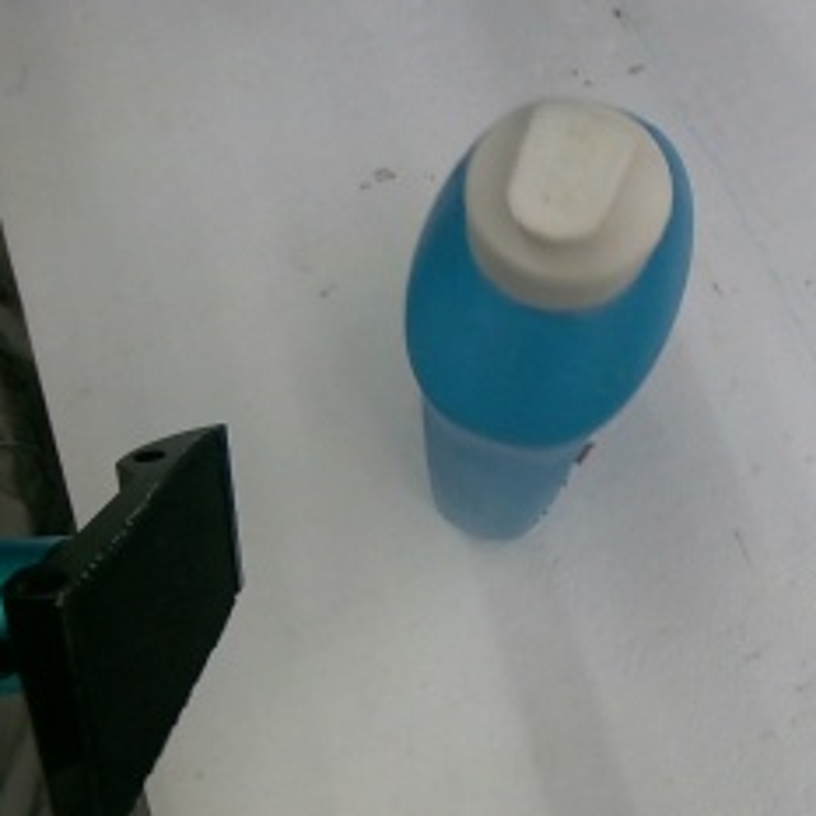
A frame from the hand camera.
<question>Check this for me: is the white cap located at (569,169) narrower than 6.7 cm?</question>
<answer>yep</answer>
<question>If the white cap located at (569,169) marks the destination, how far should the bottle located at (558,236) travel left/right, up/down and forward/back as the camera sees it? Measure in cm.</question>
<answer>0.1 cm right, 0.9 cm up, 0.0 cm back</answer>
